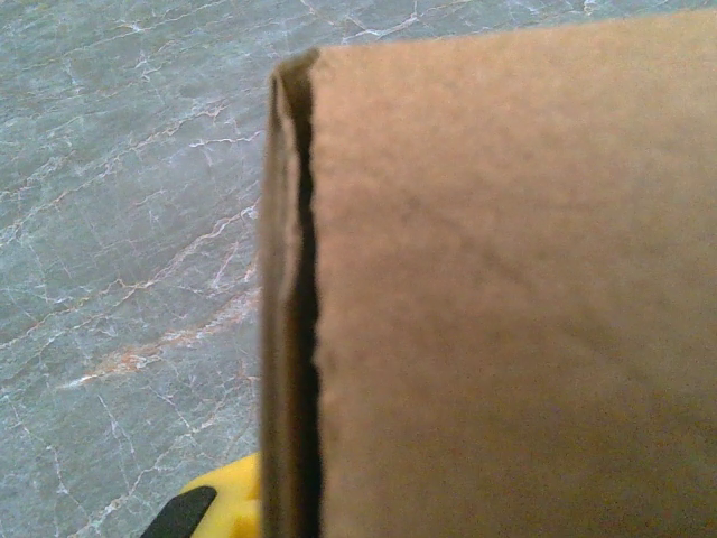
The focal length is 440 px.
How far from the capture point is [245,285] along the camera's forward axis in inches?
7.12

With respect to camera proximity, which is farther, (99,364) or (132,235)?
(132,235)

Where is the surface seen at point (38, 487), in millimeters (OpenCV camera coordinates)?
(-110, 76, 153)

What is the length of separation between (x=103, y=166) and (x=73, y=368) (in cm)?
10.1

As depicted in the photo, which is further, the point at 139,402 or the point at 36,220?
the point at 36,220

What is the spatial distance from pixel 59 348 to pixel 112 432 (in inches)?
1.73

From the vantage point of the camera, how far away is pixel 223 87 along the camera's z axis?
0.234m

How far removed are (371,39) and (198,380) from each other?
0.646 ft

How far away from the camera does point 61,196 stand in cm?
21.0

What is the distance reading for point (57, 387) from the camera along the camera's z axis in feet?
0.551

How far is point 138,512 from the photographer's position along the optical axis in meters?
0.147

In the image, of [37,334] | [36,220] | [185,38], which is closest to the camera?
[37,334]

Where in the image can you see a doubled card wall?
[504,279]

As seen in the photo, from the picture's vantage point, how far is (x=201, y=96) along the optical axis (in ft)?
0.761

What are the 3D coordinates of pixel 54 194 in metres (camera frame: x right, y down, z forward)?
(-0.144, -0.036, 0.211)

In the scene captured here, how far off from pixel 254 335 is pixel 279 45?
0.553ft

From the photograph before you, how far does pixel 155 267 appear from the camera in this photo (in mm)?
188

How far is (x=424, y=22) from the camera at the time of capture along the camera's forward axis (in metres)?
0.244
